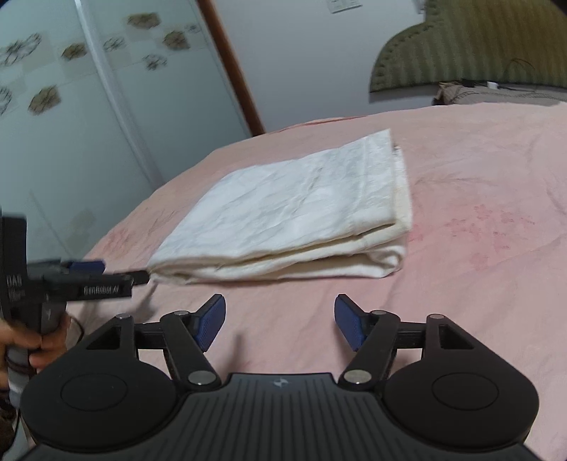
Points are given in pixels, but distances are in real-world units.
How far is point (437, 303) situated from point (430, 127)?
414mm

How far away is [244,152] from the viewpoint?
65.6 centimetres

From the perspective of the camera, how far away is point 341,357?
16.4 centimetres

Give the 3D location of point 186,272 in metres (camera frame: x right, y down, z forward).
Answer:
(-0.103, 0.035, 0.270)

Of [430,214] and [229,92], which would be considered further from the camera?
[229,92]

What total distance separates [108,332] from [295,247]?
16.2 centimetres

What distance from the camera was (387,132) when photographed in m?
0.29

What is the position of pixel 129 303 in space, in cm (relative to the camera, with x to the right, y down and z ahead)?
(-19.6, 8.0, 29.0)

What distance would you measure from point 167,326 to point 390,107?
1.45 m

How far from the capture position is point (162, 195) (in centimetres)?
59.1

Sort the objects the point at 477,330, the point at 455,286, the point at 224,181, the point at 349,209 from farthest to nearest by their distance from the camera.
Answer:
the point at 224,181, the point at 349,209, the point at 455,286, the point at 477,330

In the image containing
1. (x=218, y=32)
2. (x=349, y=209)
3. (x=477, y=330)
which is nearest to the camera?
(x=477, y=330)

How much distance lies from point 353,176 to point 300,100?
4.332 feet

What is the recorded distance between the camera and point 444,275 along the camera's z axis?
0.18 m

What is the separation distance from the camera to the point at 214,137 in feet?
4.26

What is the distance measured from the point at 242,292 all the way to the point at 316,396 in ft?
0.66

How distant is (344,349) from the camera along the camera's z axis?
169mm

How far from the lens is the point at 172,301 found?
10.65 inches

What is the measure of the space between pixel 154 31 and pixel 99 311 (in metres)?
1.30

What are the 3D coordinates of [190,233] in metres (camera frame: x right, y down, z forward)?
(-0.115, -0.009, 0.315)

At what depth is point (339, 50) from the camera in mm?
1097

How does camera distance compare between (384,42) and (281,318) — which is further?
(384,42)

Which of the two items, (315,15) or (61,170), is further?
(315,15)
